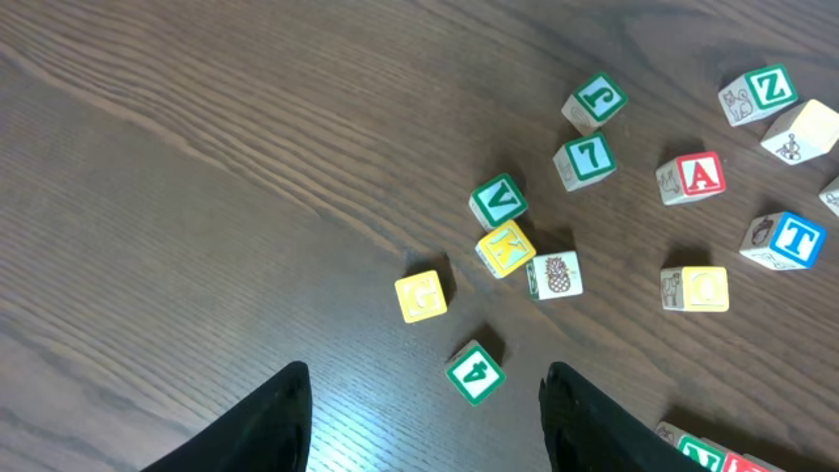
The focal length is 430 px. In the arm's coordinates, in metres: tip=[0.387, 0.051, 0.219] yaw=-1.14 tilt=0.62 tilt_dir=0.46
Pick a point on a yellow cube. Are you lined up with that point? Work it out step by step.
Yellow cube: at (420, 295)
Going straight down, the gripper lands at: (426, 329)
Error right in the image: about -0.004 m
Error up in the image: about 0.025 m
Image right, in the arm's axes = (cos(yaw), sin(yaw)) = (cos(-1.14), sin(-1.14)) = (0.418, -0.909)
Image up, in the arm's axes = (-sin(yaw), cos(yaw)) = (0.909, 0.418)
Move = error right * image right + error up * image up = -0.004 * (0.418, -0.909) + 0.025 * (0.909, 0.418) = (0.021, 0.014) m
Target = tip + move = (0.387, 0.051) + (0.021, 0.014) = (0.408, 0.065) m
Distance to move = sqrt(0.021^2 + 0.014^2) = 0.025 m
Lined up (within 0.02 m)? 0.025 >= 0.02, so no
